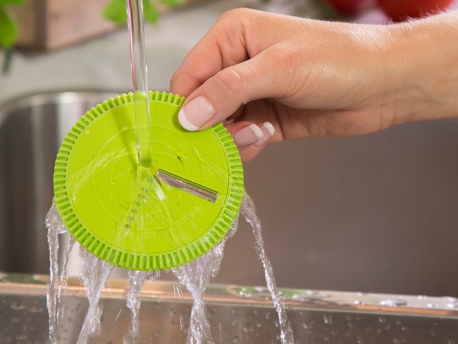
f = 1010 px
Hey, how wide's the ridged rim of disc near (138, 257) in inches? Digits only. 3.3
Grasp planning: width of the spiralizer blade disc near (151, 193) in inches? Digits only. 3.3
